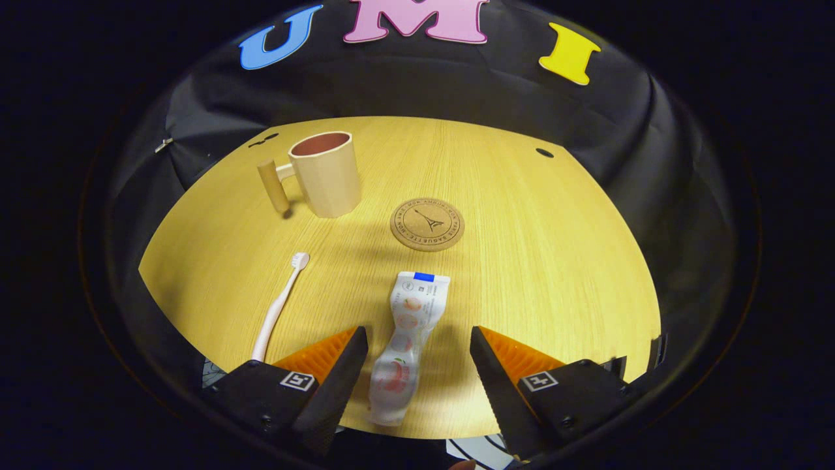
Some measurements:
Using top-left origin pixel coordinates, which of the toothpaste tube or the cup has the minimum vertical coordinate?
the cup

If pixels are streamed from the bottom row upward, does the toothpaste tube arrive before the cup?
yes

